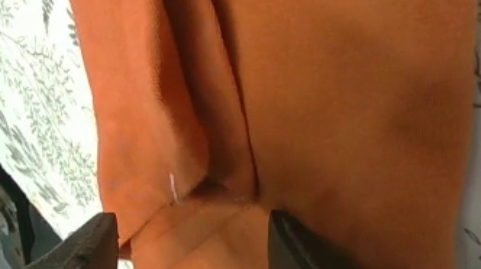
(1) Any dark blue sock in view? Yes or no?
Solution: no
